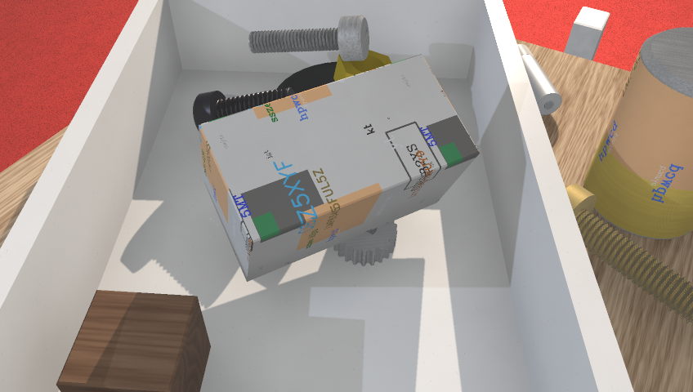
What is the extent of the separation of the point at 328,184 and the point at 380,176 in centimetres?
2.6

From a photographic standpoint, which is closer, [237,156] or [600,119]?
[237,156]

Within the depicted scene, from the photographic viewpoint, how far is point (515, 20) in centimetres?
225.0

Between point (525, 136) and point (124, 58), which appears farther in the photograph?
point (124, 58)

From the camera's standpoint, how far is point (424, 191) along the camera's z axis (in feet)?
1.058

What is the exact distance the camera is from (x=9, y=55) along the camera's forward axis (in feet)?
6.576

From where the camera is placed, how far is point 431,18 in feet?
1.471

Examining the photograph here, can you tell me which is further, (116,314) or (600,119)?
(600,119)

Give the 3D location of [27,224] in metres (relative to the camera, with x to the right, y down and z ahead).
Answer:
(-0.145, 0.013, 0.270)

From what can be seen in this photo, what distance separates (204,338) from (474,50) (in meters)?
0.300

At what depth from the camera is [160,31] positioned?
1.401 ft

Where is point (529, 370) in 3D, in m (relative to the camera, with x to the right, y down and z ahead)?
(0.093, 0.088, 0.299)

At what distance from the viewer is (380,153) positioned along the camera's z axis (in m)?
0.290

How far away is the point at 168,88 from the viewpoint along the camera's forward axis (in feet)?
1.479

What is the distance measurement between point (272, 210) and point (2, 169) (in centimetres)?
162.3

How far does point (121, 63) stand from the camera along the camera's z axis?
363 millimetres

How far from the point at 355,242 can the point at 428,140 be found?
8.0 cm

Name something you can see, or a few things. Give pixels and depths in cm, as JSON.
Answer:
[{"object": "bolt", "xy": [629, 256], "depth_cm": 33.1}]
